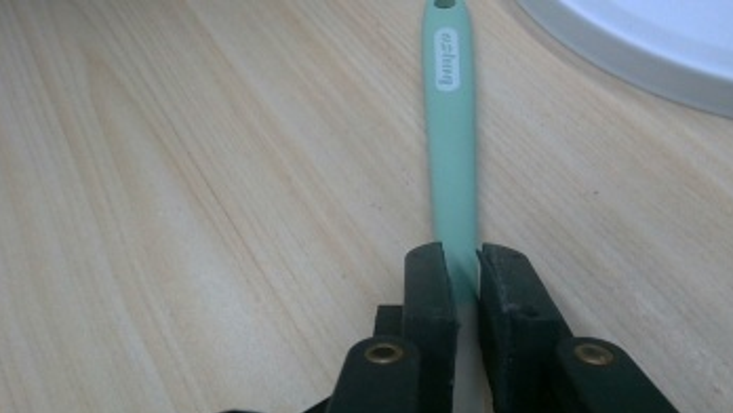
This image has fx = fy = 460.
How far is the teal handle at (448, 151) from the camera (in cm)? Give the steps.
Physical span ~ 1.3 cm
Edges: (429, 152), (475, 150)
Span in pixels = sqrt((475 - 429)**2 + (152 - 150)**2) = 46 px
Depth = focal length * physical span / span in pixels = 460 * 1.3 / 46 = 13.0 cm
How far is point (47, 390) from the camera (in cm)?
11.8
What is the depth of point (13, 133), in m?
0.150
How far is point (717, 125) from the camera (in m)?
0.127
